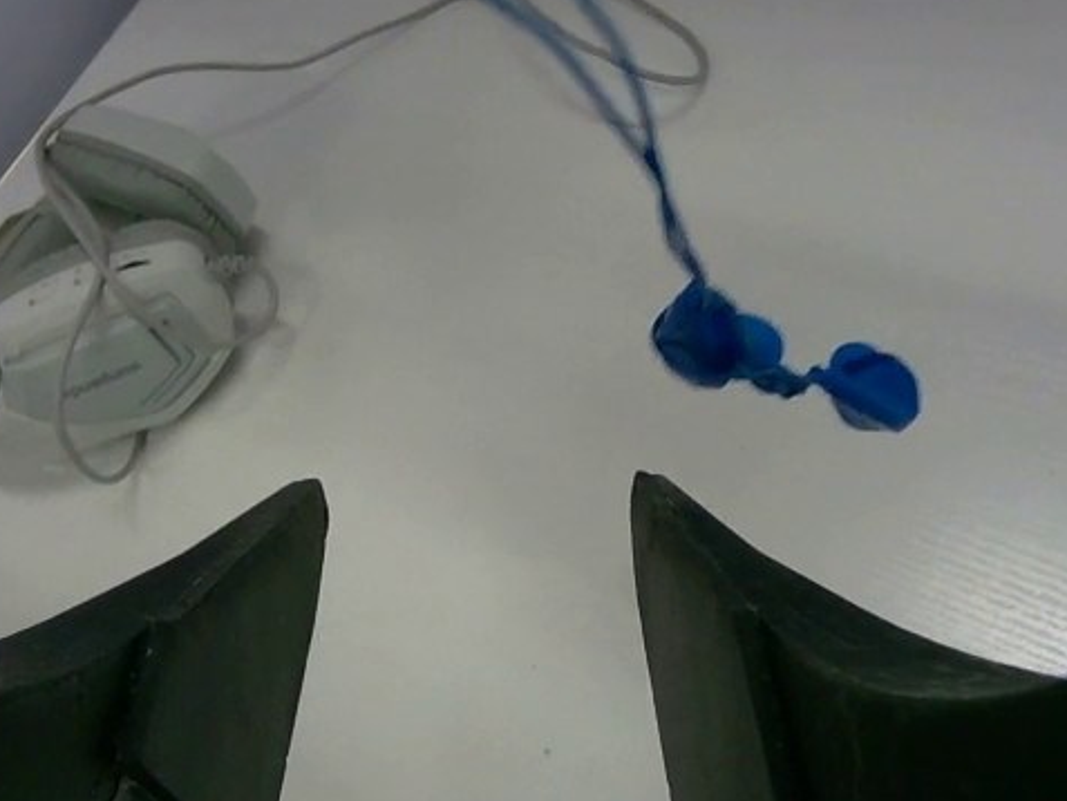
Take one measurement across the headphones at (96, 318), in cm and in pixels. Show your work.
Physical span ≈ 17.3 cm
Edges: (12, 453), (206, 144)
Span in the image = √((206 − 12)² + (453 − 144)²) = 365 px
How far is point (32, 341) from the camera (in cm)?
37.6
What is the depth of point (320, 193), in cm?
48.6
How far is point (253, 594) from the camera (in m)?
0.105
